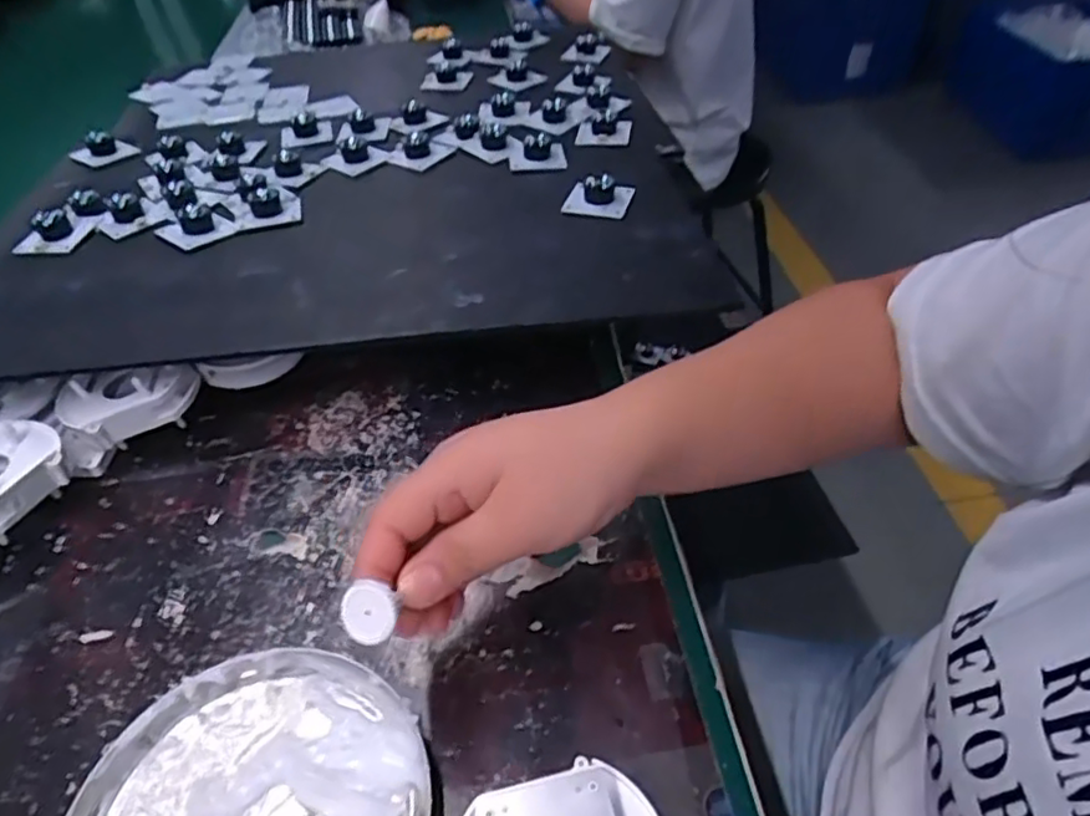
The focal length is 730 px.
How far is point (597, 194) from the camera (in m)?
0.482
